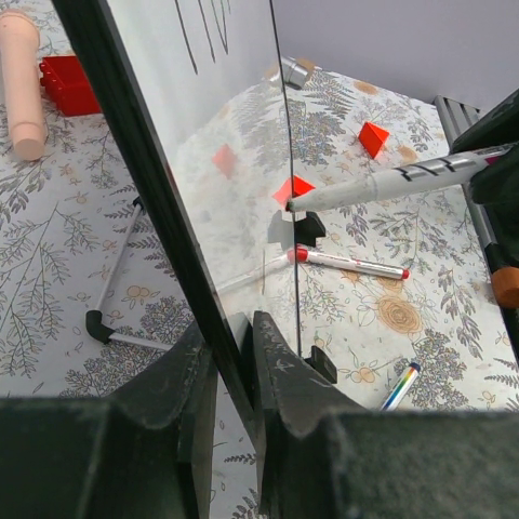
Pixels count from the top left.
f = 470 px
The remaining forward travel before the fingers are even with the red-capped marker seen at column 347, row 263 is 19.0 cm.
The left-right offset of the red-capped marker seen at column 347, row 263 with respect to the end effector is 9.9 cm to the right.
